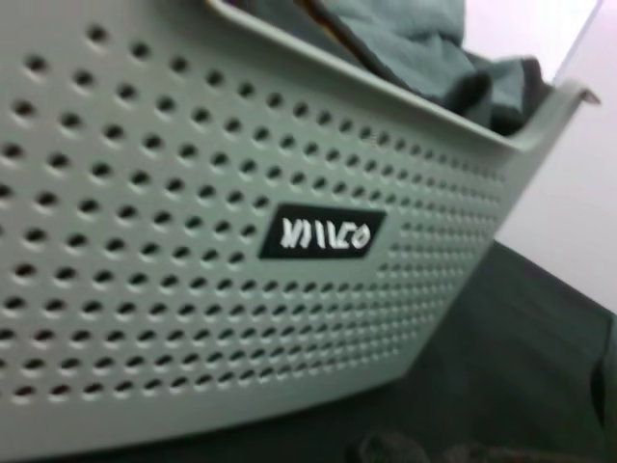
- How far apart, point to point, are pixel (363,234) and pixel (547,89)? Answer in m. Round it. Just the number.
= 0.12
- Please tell me the depth of pixel (480,243) as seen from the camera. Answer in m. Round it. Just the number.
= 0.30
- How far is pixel (216,434) away from pixel (256,282)? Answer in m. Round it. Just the number.
= 0.08
- Which one is less deep in the scene, pixel (547,89) or pixel (303,140)?
= pixel (303,140)
